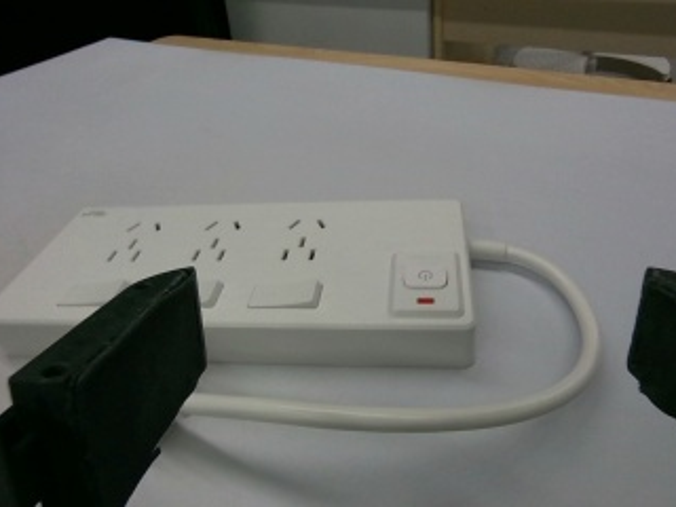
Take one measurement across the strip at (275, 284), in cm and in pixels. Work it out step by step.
Physical size ≈ 21.2 cm
Edge pixels: (9, 284), (470, 284)
Size in the image = 470 - 9 = 461 px
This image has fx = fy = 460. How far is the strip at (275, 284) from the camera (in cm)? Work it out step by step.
Distance = focal length * physical size / size in the image = 460 * 21.2 / 461 = 21.2 cm
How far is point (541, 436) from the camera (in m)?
0.16
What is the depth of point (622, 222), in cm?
24.5
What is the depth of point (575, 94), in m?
0.38
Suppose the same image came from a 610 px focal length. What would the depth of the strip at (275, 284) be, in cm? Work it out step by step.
Distance = focal length * physical size / size in the image = 610 * 21.2 / 461 = 28.1 cm
